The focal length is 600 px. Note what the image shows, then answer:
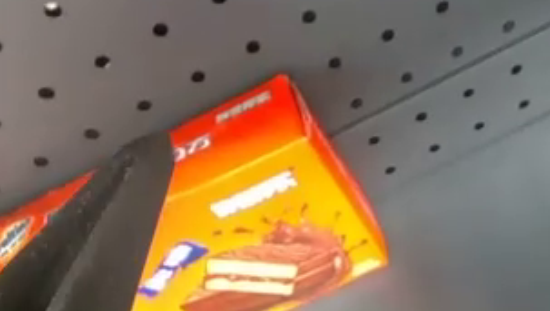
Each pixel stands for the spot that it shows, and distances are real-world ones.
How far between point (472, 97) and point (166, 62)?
13.7cm

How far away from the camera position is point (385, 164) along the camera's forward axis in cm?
28.6

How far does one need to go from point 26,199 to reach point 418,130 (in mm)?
175

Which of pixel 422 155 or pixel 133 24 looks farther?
pixel 422 155

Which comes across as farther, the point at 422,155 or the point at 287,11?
the point at 422,155

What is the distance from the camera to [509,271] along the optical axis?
248 millimetres

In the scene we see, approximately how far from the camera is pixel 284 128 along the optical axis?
0.714 ft

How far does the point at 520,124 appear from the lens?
286mm

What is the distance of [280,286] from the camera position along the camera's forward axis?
0.879 ft

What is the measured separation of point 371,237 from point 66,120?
0.432 ft

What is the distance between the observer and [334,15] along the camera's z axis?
0.229m

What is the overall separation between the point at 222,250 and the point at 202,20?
3.54 inches

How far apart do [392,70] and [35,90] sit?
13.9cm

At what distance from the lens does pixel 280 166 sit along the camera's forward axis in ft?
0.717

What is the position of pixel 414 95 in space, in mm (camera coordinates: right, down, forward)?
(63, -27, 262)

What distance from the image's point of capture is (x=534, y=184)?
0.886 ft

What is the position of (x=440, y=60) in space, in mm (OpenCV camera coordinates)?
(72, -41, 252)

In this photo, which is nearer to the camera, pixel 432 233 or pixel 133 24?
pixel 133 24

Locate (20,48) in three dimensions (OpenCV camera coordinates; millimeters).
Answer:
(-85, -36, 217)

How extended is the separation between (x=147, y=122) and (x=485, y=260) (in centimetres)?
15.8

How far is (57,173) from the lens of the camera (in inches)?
10.15
